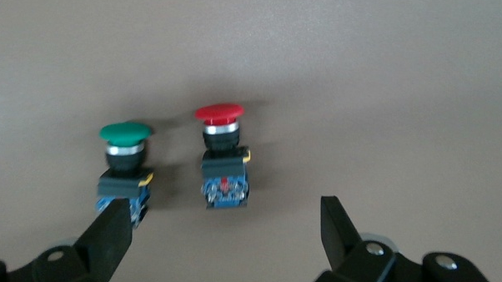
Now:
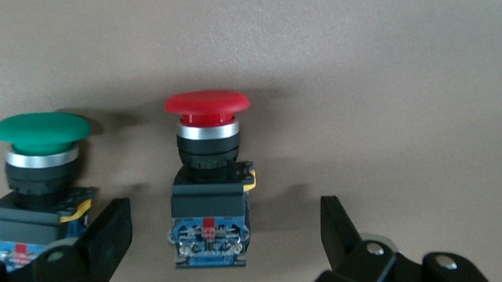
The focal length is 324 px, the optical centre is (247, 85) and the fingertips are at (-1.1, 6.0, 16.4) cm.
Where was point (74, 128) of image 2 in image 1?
[141, 132]
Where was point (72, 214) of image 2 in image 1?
[145, 180]
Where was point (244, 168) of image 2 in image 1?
[243, 149]
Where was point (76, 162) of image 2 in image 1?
[143, 151]
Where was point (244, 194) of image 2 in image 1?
[244, 164]
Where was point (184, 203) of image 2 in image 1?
[209, 170]
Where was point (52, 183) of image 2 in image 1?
[132, 164]
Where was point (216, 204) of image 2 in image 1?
[227, 170]
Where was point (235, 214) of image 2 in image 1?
[239, 175]
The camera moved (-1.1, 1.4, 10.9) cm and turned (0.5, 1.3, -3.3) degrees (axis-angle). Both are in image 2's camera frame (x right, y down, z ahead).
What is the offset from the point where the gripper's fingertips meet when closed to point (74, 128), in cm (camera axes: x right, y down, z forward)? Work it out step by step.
In image 1: (141, 132)
Lens distortion: small
Without the rotation = (141, 132) rotated by (-0.5, -1.3, 3.3) degrees = (130, 129)
Shift in x = 130 - 74 = 56 px
Pixels from centre = 130 - 247 = -117 px
Depth = (focal length · move right - pixels from centre · move ahead) / shift = (324 · (-1.1) - (-117) · 10.9) / 56 = (-356.4 - (-1275.3)) / 56 = 918.9 / 56 = 16.4 cm
Right of the camera = (x - centre x) · depth / focal length = (74 - 247) · 16.4 / 324 = -8.8 cm
Down from the camera = (y - centre y) · depth / focal length = (128 - 85) · 16.4 / 324 = 2.2 cm
From the fingertips = (right, down, depth) - fingertips = (-8.8, 2.2, 16.4) - (-1.1, 6.0, 16.4) = (-7.7, -3.8, 0.0) cm
Would the fingertips close on that exact spot? no
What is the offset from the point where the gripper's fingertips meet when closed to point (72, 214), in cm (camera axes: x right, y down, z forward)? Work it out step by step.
In image 1: (145, 180)
Lens distortion: small
Without the rotation = (145, 180) rotated by (-0.5, -1.3, 3.3) degrees = (131, 178)
Shift in x = 131 - 72 = 59 px
Pixels from centre = 131 - 247 = -116 px
Depth = (focal length · move right - pixels from centre · move ahead) / shift = (324 · (-1.1) - (-116) · 10.9) / 59 = (-356.4 - (-1264.4)) / 59 = 908 / 59 = 15.4 cm
Right of the camera = (x - centre x) · depth / focal length = (72 - 247) · 15.4 / 324 = -8.3 cm
Down from the camera = (y - centre y) · depth / focal length = (214 - 85) · 15.4 / 324 = 6.1 cm
From the fingertips = (right, down, depth) - fingertips = (-8.3, 6.1, 15.4) - (-1.1, 6.0, 16.4) = (-7.2, 0.1, -1.0) cm
Would the fingertips close on that exact spot? no
